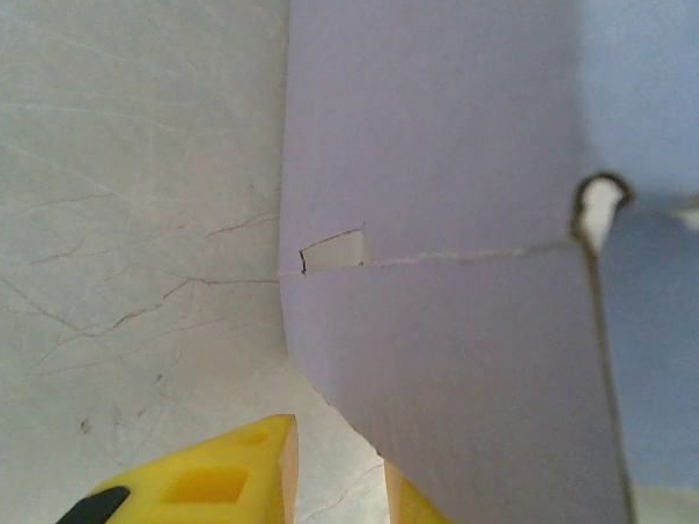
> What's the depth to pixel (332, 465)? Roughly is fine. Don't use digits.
sixteen centimetres
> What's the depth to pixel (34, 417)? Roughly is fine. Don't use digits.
thirteen centimetres
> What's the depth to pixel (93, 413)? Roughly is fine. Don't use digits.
fourteen centimetres
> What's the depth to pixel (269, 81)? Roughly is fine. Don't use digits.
sixteen centimetres
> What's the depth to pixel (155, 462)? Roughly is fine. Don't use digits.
seven centimetres
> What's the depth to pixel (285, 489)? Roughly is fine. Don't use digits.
seven centimetres
